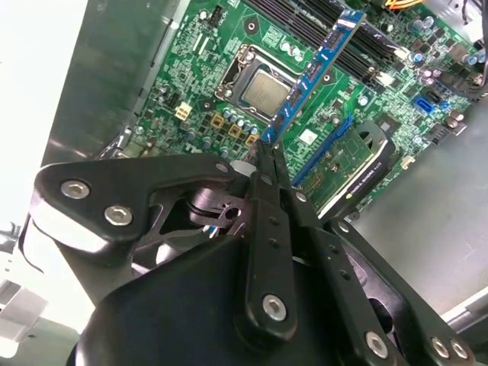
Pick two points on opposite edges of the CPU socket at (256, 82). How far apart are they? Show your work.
Actual size ≈ 5.0 cm
Edges: (241, 109), (272, 56)
Size in pixels = sqrt((272 - 241)^2 + (109 - 56)^2) = 61 px
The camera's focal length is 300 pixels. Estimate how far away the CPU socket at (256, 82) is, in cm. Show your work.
Distance = focal length * actual size / size in pixels = 300 * 5.0 / 61 = 24.6 cm
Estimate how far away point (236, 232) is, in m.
0.10
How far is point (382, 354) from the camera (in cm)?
6.5
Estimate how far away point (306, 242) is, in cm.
10.3
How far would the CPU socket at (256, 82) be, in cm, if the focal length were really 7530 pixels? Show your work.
Distance = focal length * actual size / size in pixels = 7530 * 5.0 / 61 = 617.2 cm
